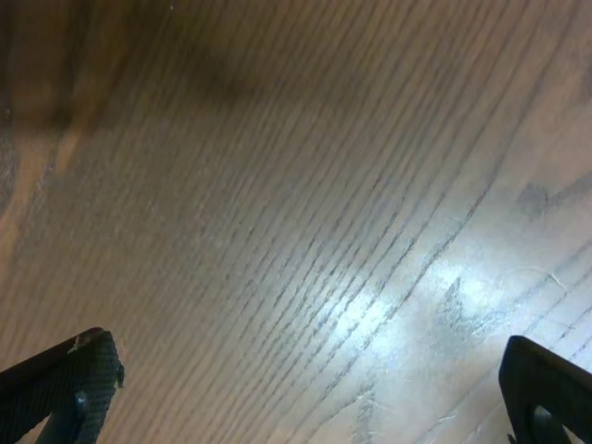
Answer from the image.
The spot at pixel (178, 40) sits 155 millimetres from the camera.
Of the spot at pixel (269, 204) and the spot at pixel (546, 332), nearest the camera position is the spot at pixel (269, 204).
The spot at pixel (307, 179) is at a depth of 176 millimetres.
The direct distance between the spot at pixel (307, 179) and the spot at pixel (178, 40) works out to 76 millimetres.
